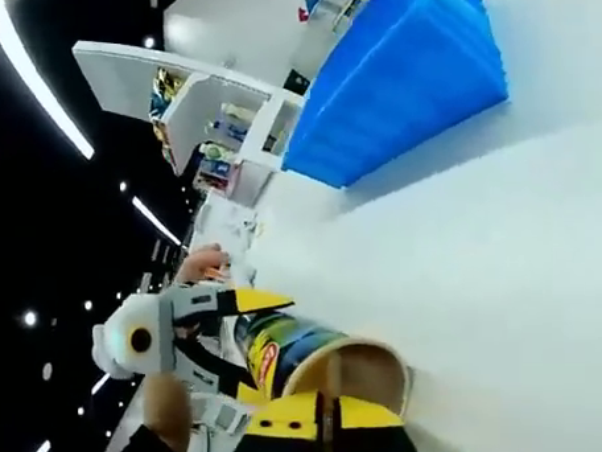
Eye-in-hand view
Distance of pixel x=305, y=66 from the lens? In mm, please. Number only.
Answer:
2624
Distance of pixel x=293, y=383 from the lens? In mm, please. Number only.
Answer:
99
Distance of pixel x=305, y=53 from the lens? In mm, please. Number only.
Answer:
2496
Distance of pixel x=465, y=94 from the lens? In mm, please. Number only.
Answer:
130
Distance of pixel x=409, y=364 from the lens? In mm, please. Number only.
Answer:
128
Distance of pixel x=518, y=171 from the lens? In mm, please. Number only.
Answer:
103
